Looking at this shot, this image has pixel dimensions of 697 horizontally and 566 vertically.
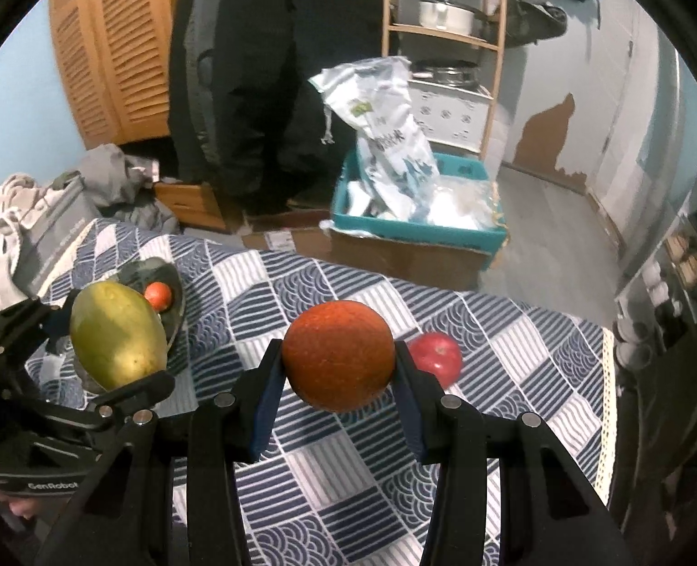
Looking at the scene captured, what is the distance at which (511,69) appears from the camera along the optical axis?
63.5 centimetres

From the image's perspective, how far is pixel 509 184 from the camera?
4.098ft

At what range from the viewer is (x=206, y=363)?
30.1 cm

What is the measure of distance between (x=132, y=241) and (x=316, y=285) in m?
0.405

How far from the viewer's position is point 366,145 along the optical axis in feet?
1.636

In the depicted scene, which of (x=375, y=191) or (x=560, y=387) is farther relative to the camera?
(x=375, y=191)

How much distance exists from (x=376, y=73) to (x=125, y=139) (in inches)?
35.24

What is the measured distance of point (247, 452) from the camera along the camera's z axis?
2.47 inches

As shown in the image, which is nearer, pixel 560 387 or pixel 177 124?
pixel 560 387

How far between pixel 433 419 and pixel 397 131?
60.5 centimetres

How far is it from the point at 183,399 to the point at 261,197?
2.311ft

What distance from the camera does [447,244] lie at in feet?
1.698

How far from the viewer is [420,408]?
0.257 feet

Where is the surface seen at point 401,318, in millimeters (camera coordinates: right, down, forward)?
(68, 47, 358)

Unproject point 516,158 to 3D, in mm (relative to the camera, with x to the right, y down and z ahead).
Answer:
(977, -707, 1296)

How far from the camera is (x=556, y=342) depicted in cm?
32.0

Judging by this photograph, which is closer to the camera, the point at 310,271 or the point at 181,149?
the point at 310,271
